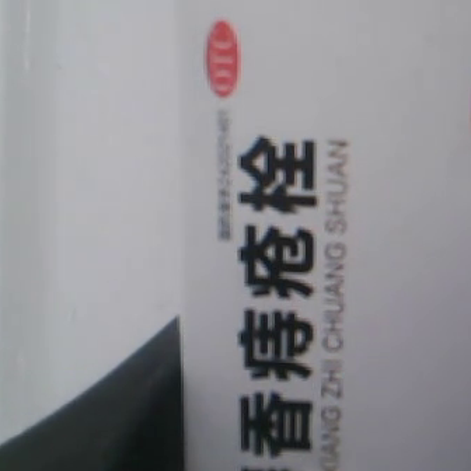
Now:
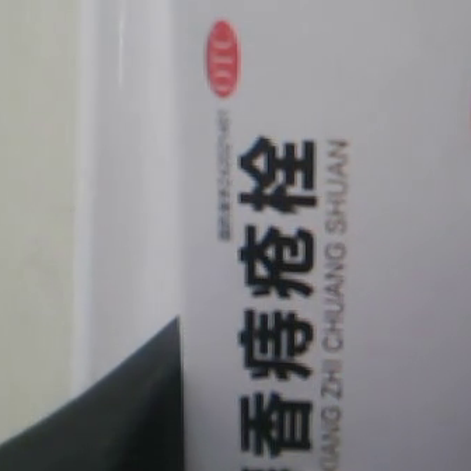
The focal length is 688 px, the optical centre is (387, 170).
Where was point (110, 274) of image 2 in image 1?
[14, 223]
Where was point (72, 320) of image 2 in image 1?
out of view
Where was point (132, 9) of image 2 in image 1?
out of view
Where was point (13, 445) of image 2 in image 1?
on the gripper
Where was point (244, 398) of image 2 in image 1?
moved
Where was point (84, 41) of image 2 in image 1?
out of view
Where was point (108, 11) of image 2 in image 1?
out of view
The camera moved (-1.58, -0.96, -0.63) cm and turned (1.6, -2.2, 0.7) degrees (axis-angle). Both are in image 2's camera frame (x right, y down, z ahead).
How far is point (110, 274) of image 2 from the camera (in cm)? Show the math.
Same point in image 1: (14, 223)
Lens distortion: too large to triangulate
Estimated depth: about 21.5 cm
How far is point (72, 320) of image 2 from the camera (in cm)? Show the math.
Same point in image 1: out of view, so can't triangulate
Estimated depth: about 22.4 cm
